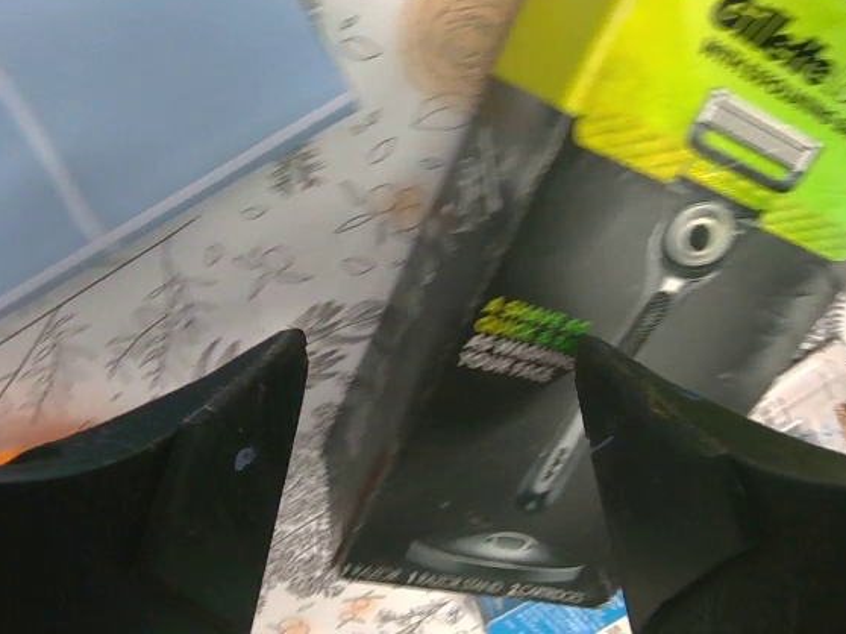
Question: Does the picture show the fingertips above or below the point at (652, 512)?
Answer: above

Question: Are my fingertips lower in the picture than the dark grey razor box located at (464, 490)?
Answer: no

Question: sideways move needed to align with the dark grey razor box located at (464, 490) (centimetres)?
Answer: right by 0.7 centimetres

